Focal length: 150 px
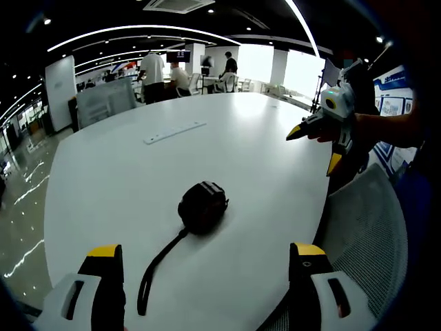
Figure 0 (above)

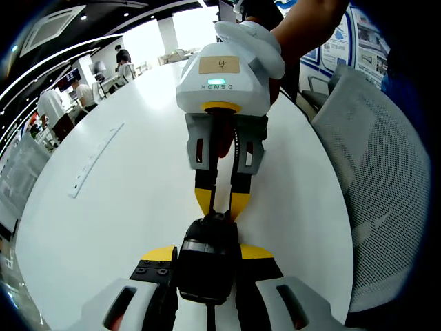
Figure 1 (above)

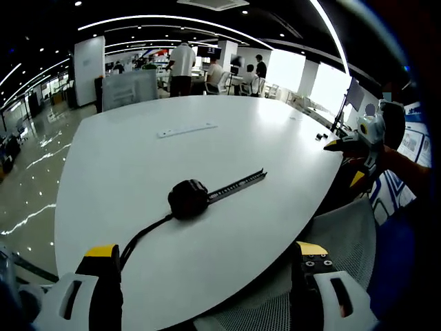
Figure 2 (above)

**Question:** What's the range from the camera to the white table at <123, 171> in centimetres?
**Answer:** Roughly 39 centimeters.

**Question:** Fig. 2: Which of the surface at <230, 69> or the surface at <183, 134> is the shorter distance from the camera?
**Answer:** The surface at <183, 134>.

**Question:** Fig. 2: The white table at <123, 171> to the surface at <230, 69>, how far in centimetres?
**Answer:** That's roughly 500 centimeters.

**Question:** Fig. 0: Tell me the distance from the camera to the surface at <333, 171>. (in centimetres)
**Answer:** Approximately 22 centimeters.

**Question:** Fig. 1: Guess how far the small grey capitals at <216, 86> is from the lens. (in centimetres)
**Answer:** It's roughly 8 centimeters from the lens.

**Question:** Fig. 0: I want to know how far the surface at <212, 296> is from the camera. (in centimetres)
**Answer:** It's 17 centimeters away.

